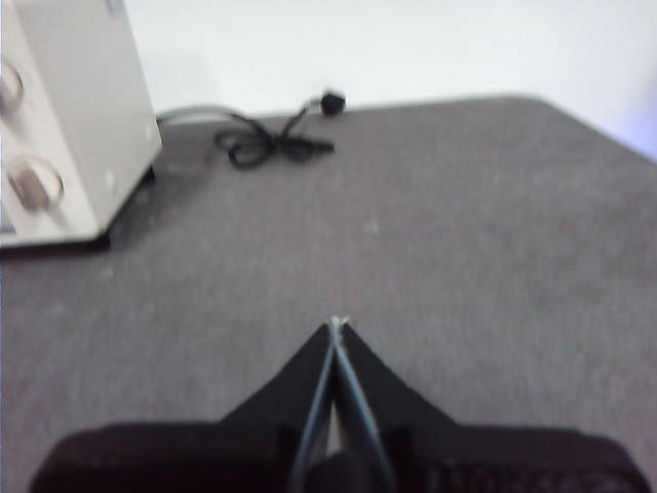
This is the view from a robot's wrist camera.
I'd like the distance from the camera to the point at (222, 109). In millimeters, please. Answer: 721 mm
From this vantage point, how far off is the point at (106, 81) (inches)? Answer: 16.0 in
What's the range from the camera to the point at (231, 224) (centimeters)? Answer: 43.6 cm
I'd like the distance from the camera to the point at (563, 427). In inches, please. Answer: 9.5 in
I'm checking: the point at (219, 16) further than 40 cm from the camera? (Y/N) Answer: Y
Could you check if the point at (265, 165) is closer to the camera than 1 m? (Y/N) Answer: Y
